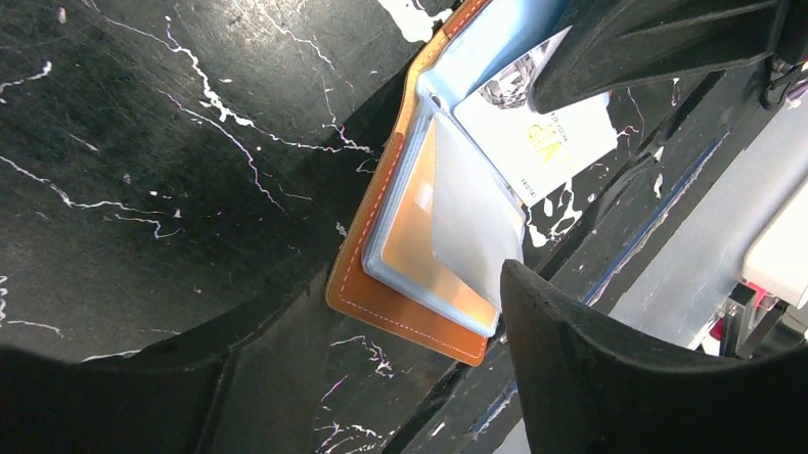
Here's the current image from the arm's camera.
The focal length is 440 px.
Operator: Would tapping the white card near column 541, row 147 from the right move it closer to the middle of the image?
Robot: yes
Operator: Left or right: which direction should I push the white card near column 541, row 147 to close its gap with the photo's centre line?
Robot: left
